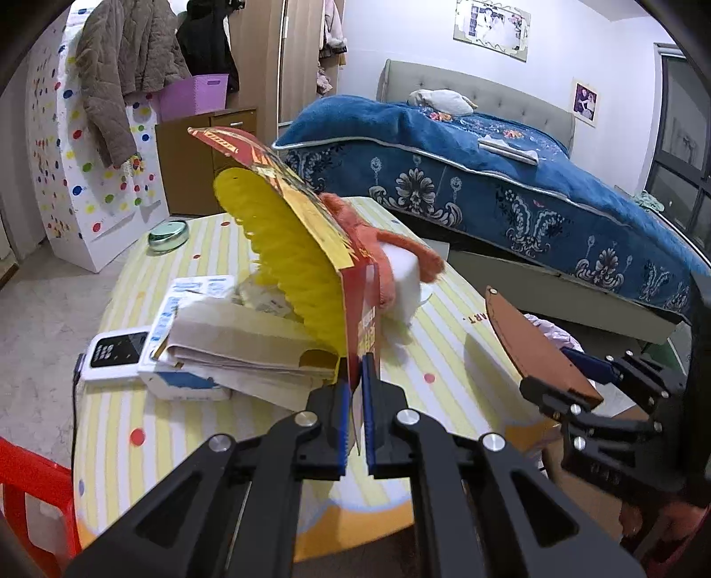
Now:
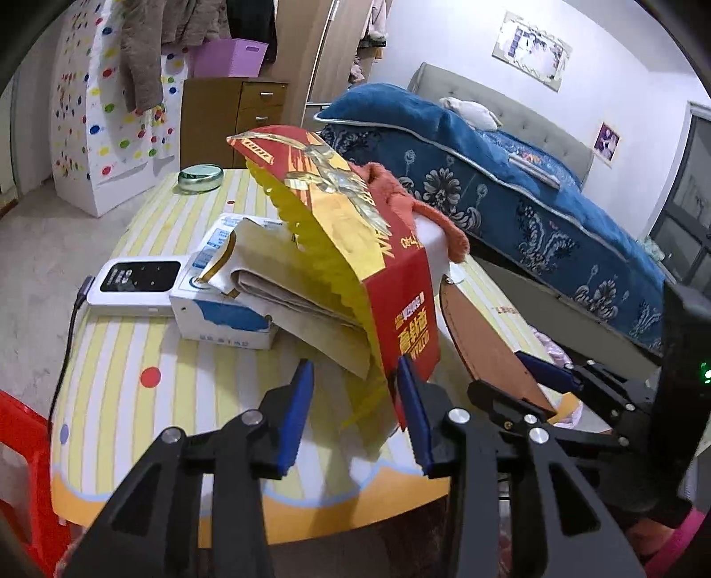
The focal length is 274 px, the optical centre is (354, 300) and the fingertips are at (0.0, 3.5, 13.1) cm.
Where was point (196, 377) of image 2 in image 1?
[171, 433]
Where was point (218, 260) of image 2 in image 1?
[167, 334]
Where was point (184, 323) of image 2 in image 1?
[155, 390]
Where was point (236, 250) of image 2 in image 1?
[174, 325]
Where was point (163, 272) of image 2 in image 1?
[137, 344]
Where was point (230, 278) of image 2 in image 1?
[169, 353]
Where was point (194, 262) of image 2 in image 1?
[153, 335]
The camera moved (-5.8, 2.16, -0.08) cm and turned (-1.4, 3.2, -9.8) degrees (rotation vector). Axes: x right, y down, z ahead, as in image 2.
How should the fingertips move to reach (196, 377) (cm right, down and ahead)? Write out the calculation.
Match in image 1: (171, 433)
Lens distortion: too large to triangulate
Depth ≈ 14.2 cm
Right of the camera ≈ -9.6 cm
Down from the camera ≈ 4.7 cm
From the fingertips = (right, down, depth) - fingertips = (-9.6, 4.7, 14.2) - (0.0, 3.5, 13.1) = (-9.6, 1.2, 1.1) cm
Would the fingertips close on that exact spot? no
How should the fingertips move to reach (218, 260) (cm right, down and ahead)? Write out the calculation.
Match in image 1: (167, 334)
Lens distortion: too large to triangulate
Depth ≈ 14.2 cm
Right of the camera ≈ -7.8 cm
Down from the camera ≈ -2.3 cm
From the fingertips = (right, down, depth) - fingertips = (-7.8, -2.3, 14.2) - (0.0, 3.5, 13.1) = (-7.8, -5.8, 1.1) cm
Would the fingertips close on that exact spot? no
